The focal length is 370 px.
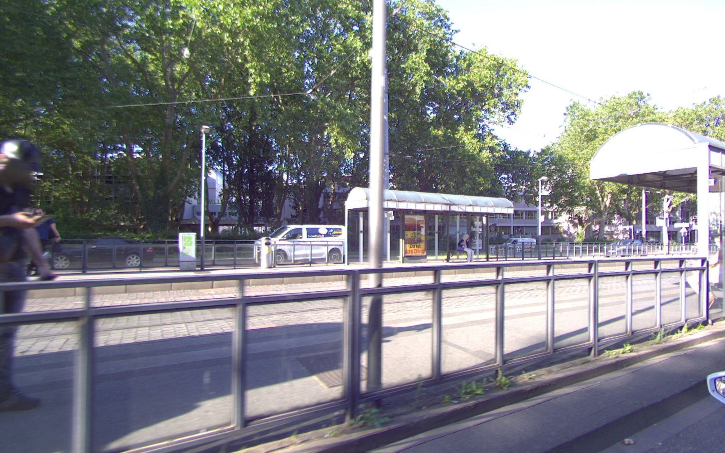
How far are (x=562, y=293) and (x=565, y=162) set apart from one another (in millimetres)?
49442

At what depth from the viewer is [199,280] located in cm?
1003

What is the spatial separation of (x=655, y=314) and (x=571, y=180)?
5383cm

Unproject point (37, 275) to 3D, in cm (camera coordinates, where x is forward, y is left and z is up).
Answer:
(266, 234, -32)

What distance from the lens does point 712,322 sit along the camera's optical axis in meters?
5.34

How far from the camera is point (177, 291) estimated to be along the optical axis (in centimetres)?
918

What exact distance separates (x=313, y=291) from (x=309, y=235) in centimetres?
1022

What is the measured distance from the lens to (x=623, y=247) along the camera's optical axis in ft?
88.0

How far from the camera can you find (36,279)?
2706 mm

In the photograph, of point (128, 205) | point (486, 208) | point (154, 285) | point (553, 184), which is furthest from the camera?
point (553, 184)

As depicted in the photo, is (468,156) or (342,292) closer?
(342,292)

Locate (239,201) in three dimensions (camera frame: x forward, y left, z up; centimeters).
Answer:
(3685, 1250, 263)

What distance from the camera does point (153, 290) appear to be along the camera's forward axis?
30.1 ft

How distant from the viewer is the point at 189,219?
2739 inches

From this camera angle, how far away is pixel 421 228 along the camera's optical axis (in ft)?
56.7

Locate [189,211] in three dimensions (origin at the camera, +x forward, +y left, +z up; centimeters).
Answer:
(7480, 3533, 331)

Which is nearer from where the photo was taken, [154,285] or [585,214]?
[154,285]

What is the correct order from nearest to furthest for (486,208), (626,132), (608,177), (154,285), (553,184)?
(626,132), (608,177), (154,285), (486,208), (553,184)

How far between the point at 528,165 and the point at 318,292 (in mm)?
33958

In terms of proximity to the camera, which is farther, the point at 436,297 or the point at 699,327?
the point at 436,297

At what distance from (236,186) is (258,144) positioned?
15.4ft

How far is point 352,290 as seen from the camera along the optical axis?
9957 mm

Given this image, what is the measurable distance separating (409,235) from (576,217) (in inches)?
2770
